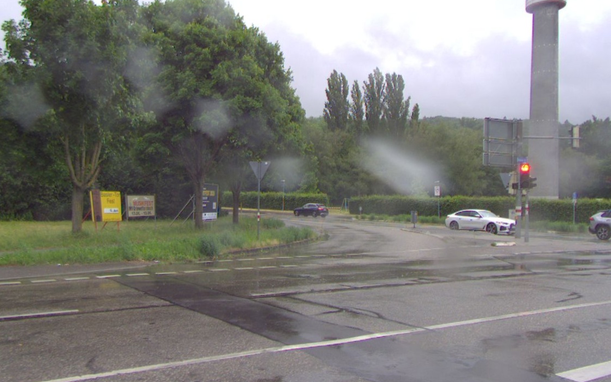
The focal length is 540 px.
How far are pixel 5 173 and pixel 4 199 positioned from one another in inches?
76.0

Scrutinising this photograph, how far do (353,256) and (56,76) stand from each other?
1107 cm

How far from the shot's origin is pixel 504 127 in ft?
101

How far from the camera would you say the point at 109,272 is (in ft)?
45.7

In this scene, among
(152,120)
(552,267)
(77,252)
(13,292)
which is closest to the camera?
(13,292)

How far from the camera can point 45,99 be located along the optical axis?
17.1 meters

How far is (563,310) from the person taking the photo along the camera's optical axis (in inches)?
318

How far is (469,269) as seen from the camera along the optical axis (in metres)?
13.2

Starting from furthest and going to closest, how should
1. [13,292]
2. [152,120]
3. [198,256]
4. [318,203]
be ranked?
[318,203]
[152,120]
[198,256]
[13,292]

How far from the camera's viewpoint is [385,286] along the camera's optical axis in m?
9.95

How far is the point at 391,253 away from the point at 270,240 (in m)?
4.92

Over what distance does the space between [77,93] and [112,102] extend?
3832mm

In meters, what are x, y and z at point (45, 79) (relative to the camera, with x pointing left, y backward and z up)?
(8.17, -16.04, 3.40)

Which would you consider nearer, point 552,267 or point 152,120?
point 552,267

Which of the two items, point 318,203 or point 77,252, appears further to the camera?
point 318,203

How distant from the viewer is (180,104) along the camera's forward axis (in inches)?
967

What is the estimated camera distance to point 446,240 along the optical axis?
22.3 meters

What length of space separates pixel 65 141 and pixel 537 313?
15587 millimetres

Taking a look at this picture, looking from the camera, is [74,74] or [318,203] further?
[318,203]

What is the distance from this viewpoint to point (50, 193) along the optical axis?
40144 mm

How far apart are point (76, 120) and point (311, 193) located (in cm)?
6201

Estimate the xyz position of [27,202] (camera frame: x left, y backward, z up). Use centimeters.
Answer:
(2221, -4056, -83)

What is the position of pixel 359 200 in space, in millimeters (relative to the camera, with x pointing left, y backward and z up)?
(-7053, -74223, -1223)
